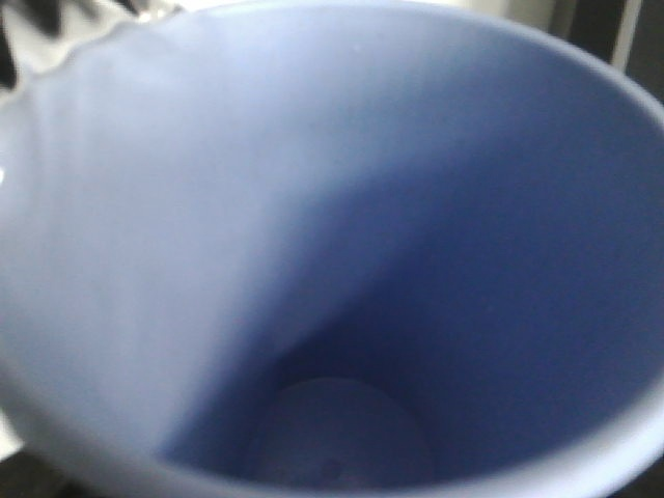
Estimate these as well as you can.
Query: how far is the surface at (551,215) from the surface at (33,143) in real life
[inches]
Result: About 3.6in, straight-line.
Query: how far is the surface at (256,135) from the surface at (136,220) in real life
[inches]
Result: About 1.2in, straight-line.
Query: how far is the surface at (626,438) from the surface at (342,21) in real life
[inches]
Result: About 3.3in, straight-line.
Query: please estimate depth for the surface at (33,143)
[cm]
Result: Roughly 8.2cm from the viewpoint.
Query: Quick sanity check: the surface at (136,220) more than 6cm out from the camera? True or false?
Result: true
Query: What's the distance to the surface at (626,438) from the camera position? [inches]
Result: Close to 2.1in.
